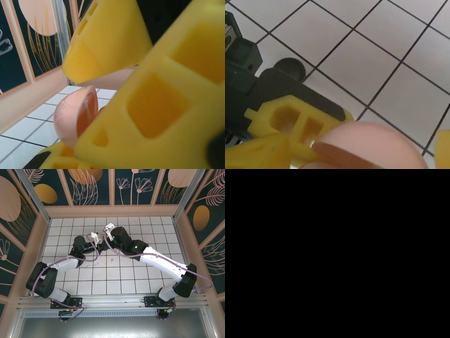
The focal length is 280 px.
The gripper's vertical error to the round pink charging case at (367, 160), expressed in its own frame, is 0.3 centimetres down.
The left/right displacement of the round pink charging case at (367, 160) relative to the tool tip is 0.2 centimetres to the right.
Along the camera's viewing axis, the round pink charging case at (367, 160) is 9.1 centimetres out.
